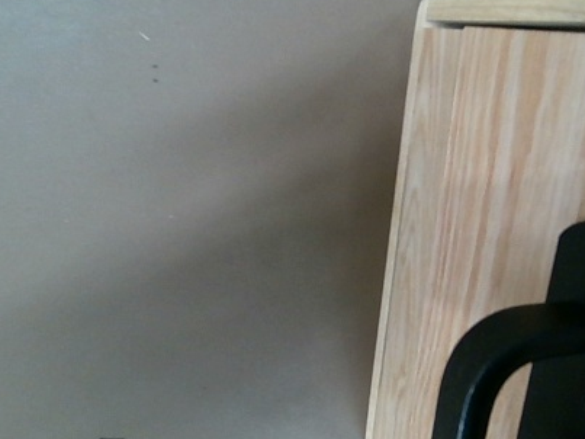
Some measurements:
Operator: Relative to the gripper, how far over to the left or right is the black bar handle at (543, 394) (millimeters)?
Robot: 71 mm to the right
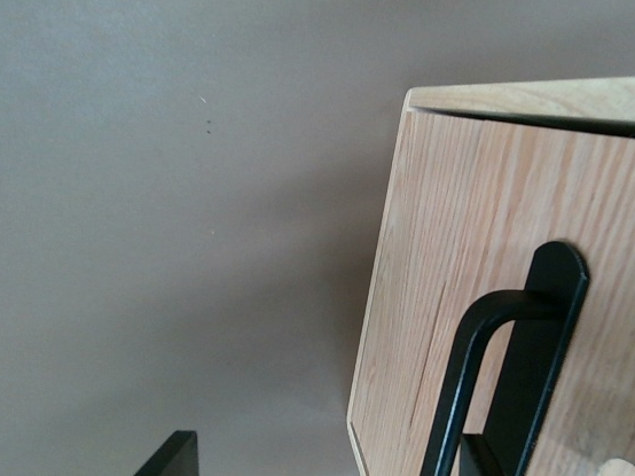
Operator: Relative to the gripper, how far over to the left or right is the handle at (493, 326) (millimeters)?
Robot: 59 mm to the right
